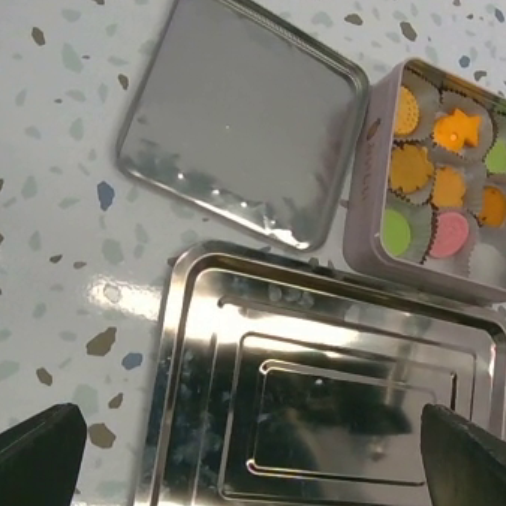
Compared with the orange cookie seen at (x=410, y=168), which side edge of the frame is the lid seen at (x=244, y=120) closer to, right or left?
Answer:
left
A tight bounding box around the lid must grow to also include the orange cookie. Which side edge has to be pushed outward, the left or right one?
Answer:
right
